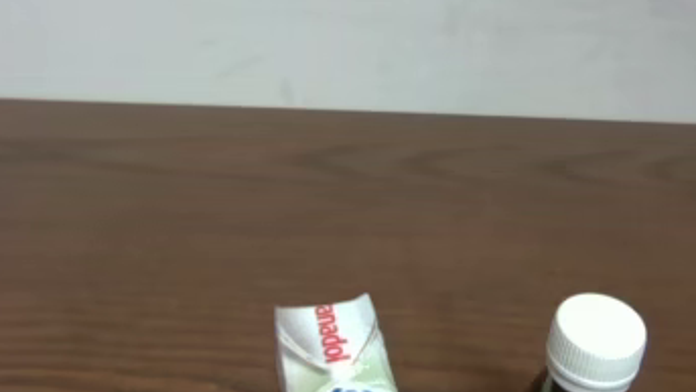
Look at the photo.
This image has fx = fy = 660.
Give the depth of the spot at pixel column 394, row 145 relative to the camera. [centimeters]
56.3

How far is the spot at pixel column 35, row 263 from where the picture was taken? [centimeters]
42.2

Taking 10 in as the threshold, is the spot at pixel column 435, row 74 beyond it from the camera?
yes

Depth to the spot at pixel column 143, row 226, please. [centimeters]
45.7

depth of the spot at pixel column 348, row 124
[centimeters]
60.0

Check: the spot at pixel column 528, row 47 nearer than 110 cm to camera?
yes

